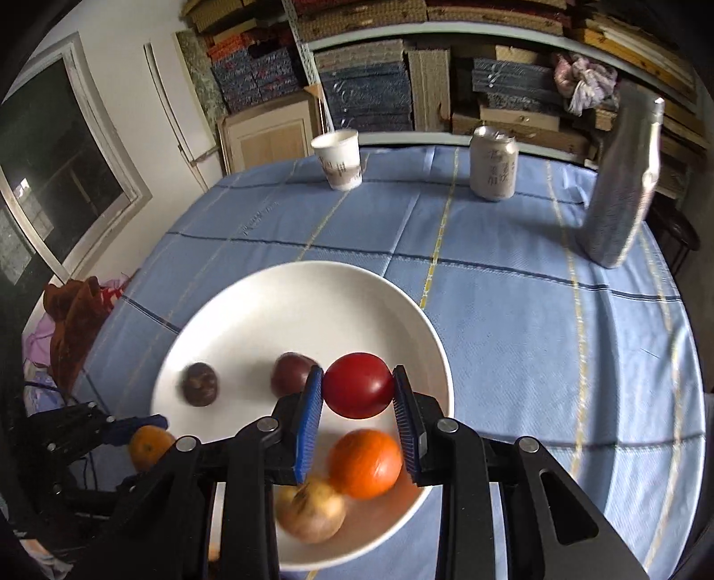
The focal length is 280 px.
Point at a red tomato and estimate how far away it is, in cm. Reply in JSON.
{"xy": [357, 386], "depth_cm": 11.1}
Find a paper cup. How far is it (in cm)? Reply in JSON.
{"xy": [339, 159], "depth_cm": 35.9}
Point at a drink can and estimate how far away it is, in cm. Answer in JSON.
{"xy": [493, 163], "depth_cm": 27.5}
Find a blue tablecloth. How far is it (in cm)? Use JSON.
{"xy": [513, 335], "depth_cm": 20.7}
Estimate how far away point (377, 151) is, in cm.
45.2
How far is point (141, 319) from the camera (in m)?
0.326
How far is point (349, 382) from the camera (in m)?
0.112
